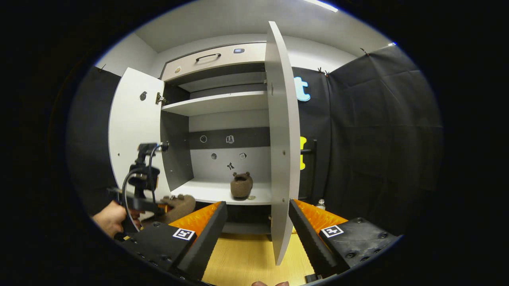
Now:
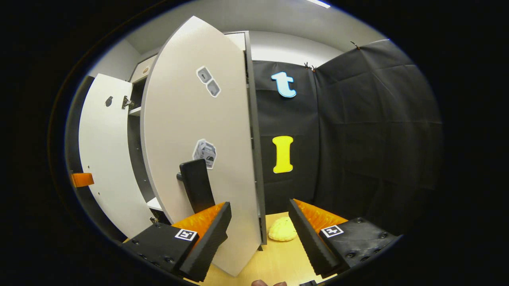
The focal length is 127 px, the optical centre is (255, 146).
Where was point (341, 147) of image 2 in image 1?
[350, 149]
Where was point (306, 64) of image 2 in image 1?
[319, 69]
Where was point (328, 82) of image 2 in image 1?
[340, 87]
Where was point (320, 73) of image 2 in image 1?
[333, 78]
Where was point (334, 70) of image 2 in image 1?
[346, 76]
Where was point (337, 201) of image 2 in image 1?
[344, 200]
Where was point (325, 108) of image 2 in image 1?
[337, 111]
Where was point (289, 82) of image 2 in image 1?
[304, 87]
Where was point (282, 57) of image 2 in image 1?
[297, 62]
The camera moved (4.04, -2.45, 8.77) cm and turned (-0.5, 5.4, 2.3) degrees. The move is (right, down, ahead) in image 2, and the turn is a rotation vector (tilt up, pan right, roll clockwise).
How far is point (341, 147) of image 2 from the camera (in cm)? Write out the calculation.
In image 1: (350, 149)
Lens distortion: too large to triangulate
Depth by eye ≈ 79.4 cm
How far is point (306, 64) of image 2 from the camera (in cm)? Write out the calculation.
In image 1: (319, 69)
Lens distortion: too large to triangulate
Depth by eye ≈ 96.8 cm
